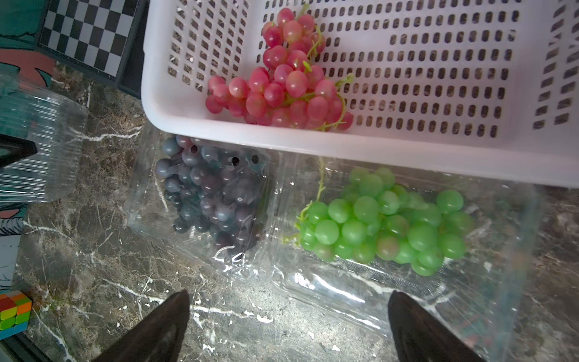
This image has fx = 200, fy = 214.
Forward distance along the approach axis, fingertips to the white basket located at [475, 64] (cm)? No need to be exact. 15 centimeters.
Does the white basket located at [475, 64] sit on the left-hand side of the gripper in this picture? no
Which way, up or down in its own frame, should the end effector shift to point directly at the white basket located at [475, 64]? Up.
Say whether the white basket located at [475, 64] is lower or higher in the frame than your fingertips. Higher.
